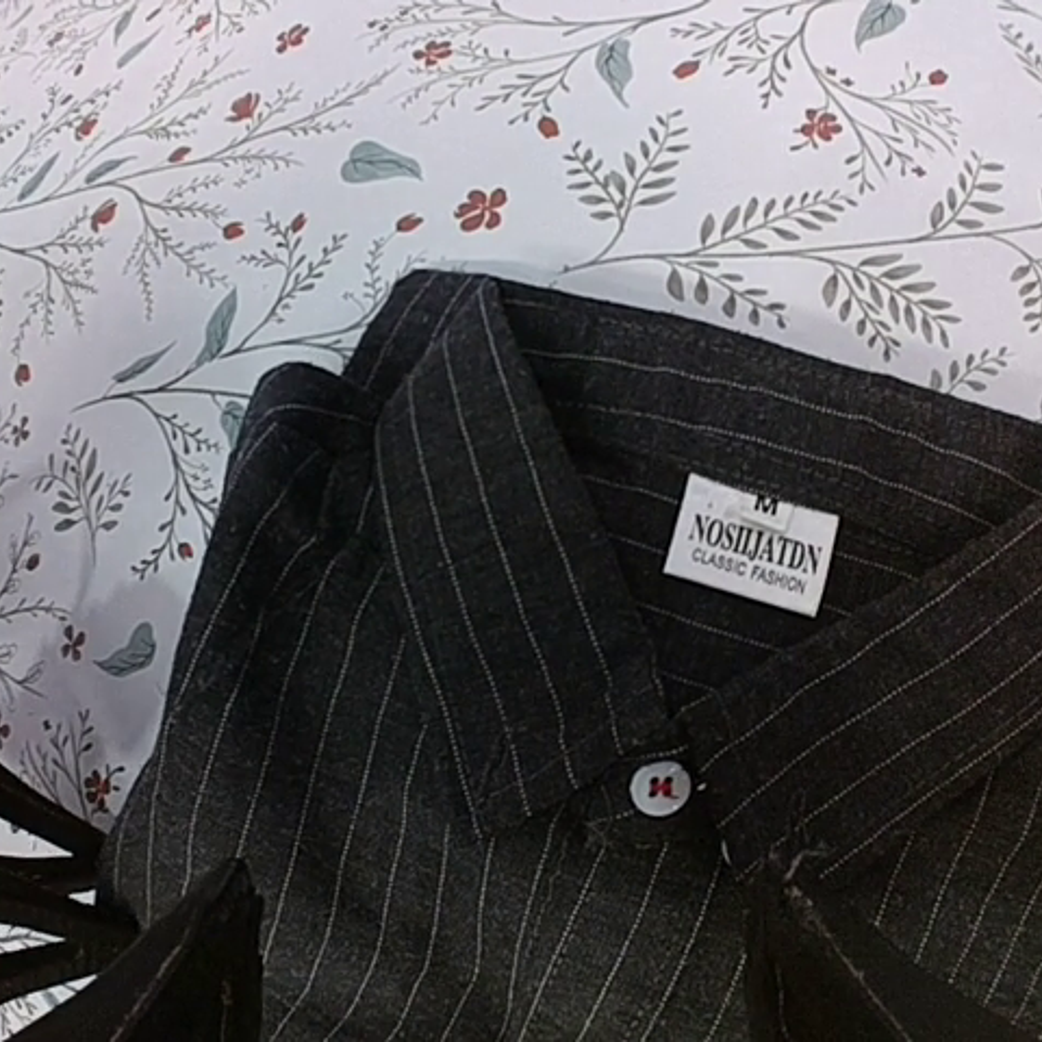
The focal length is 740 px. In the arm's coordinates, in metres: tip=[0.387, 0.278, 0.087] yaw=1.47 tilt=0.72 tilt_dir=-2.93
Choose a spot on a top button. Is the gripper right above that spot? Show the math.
Top button: pixel (656, 789)
Going straight down, the gripper lands at: (559, 838)
Gap right in the picture ~ 0.019 m
Gap up in the picture ~ 0.010 m
Picture right, in the arm's axes = (cos(yaw), sin(yaw)) = (cos(1.47), sin(1.47)) = (0.101, 0.995)
Picture up, in the arm's axes = (-sin(yaw), cos(yaw)) = (-0.995, 0.101)
Move = gap right * picture right + gap up * picture up = 0.019 * (0.101, 0.995) + 0.010 * (-0.995, 0.101) = (-0.008, 0.020) m
New position = tip + move = (0.387, 0.278) + (-0.008, 0.020) = (0.379, 0.298) m
Length of the move = sqrt((-0.008)**2 + 0.020**2) = 0.022 m
Lined up (within 0.02 m)? 0.022 >= 0.02, so no
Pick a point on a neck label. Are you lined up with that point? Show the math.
Neck label: pixel (750, 545)
Going straight down, the gripper lands at: (559, 838)
Gap right in the picture ~ 0.040 m
Gap up in the picture ~ 0.055 m
Picture right, in the arm's axes = (cos(yaw), sin(yaw)) = (cos(1.47), sin(1.47)) = (0.101, 0.995)
Picture up, in the arm's axes = (-sin(yaw), cos(yaw)) = (-0.995, 0.101)
Move = gap right * picture right + gap up * picture up = 0.040 * (0.101, 0.995) + 0.055 * (-0.995, 0.101) = (-0.051, 0.045) m
New position = tip + move = (0.387, 0.278) + (-0.051, 0.045) = (0.336, 0.323) m
Length of the move = sqrt((-0.051)**2 + 0.045**2) = 0.068 m
Lined up (within 0.02 m)? 0.068 >= 0.02, so no
